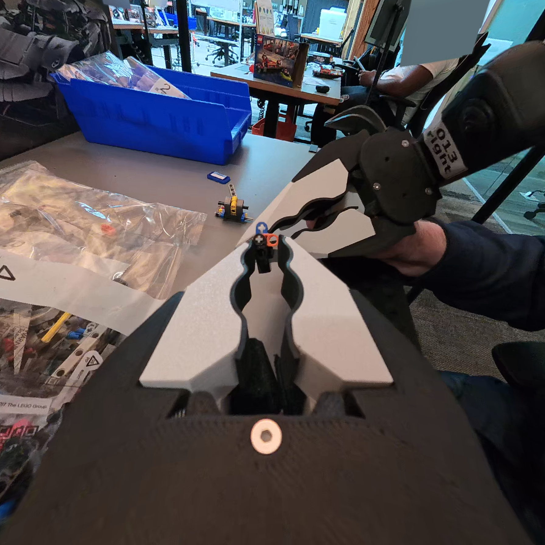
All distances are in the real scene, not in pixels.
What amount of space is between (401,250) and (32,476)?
0.974 ft

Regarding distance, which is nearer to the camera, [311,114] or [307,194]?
[307,194]

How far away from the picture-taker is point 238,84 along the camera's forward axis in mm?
525

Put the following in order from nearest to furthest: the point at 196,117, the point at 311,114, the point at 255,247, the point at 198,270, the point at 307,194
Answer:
the point at 255,247 < the point at 307,194 < the point at 198,270 < the point at 196,117 < the point at 311,114

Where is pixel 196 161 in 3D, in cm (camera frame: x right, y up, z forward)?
(-14.4, 21.3, 46.1)

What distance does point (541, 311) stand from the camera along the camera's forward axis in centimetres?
29.4

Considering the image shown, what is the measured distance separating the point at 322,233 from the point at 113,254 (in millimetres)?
223

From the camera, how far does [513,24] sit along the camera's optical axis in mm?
2965

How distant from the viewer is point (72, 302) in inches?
7.48

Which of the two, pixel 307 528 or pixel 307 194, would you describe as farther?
pixel 307 194

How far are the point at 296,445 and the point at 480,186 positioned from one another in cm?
331.2

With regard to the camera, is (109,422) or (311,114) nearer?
(109,422)

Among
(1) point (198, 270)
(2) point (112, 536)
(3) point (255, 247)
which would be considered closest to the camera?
(2) point (112, 536)

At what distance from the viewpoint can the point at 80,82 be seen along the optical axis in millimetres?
373

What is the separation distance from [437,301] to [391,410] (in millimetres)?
1500

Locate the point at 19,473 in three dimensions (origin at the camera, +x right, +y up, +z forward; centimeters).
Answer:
(-12.4, -9.8, 12.2)

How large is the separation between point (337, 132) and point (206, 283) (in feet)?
10.702

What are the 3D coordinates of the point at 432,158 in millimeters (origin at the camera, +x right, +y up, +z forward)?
(119, 85, 183)

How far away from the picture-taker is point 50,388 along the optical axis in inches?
6.51

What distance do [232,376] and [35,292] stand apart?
0.687 feet

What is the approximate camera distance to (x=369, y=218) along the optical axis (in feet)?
0.603

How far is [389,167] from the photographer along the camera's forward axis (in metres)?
0.183

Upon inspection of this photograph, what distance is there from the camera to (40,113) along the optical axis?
407 mm
